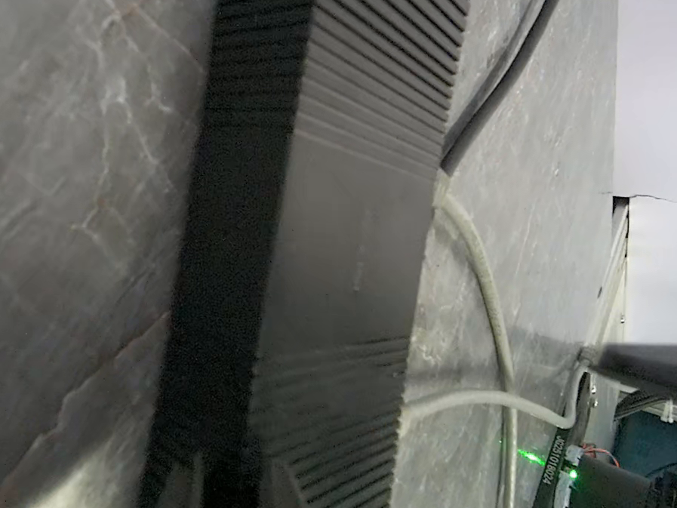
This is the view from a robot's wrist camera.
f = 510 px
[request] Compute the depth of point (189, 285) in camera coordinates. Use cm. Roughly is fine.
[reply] 10cm.
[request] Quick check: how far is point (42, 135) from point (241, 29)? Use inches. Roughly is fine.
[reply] 2in.
